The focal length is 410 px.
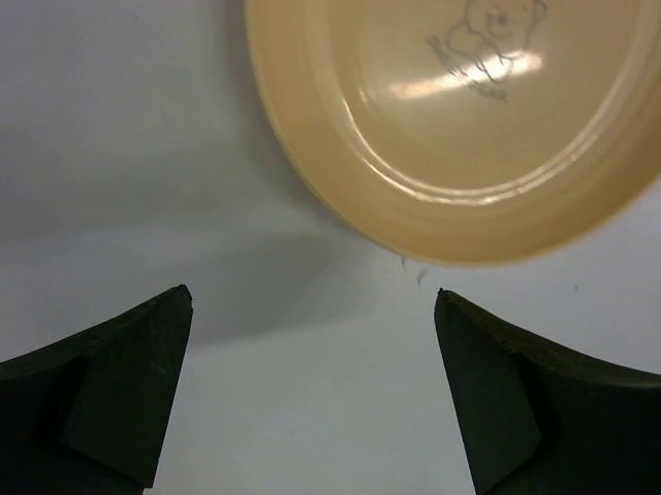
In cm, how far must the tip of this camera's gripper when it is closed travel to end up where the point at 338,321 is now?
6.1

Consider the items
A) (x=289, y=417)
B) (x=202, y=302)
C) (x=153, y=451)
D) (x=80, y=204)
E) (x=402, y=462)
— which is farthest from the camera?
(x=402, y=462)

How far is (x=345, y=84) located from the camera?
16.6 cm

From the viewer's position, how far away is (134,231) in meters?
0.17

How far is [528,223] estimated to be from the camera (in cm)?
19.0

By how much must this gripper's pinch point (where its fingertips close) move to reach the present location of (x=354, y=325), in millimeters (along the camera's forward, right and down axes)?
(61, 17, 22)

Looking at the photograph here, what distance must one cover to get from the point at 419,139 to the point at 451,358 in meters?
0.09

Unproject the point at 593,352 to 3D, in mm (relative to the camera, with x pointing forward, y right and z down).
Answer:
(248, 161, 65)

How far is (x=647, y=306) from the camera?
0.793 ft

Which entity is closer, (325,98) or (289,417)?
(325,98)

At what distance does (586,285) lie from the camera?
0.23 m

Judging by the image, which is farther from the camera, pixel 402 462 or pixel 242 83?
pixel 402 462

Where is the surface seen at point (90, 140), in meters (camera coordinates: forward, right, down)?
(0.160, -0.097, -0.043)

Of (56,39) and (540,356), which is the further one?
(56,39)

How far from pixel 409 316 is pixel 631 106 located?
14.4 centimetres

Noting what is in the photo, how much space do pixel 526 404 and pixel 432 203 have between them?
0.384 ft

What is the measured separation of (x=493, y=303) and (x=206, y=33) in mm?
189

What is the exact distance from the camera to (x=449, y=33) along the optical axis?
161mm

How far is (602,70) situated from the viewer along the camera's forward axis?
177mm

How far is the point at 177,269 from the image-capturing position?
181mm

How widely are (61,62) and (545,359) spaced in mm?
183

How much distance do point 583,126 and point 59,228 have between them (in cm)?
23.6

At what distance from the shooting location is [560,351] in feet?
0.29

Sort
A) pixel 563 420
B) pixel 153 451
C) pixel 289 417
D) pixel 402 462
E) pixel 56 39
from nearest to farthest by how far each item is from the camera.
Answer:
pixel 563 420 < pixel 153 451 < pixel 56 39 < pixel 289 417 < pixel 402 462

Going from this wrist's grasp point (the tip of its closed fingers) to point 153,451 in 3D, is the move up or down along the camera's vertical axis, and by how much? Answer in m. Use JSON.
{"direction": "down", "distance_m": 0.040}

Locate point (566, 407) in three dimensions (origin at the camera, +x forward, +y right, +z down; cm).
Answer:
(6.7, 3.9, 2.7)

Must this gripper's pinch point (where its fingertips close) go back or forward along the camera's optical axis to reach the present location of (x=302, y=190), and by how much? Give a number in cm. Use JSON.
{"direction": "forward", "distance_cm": 3.1}
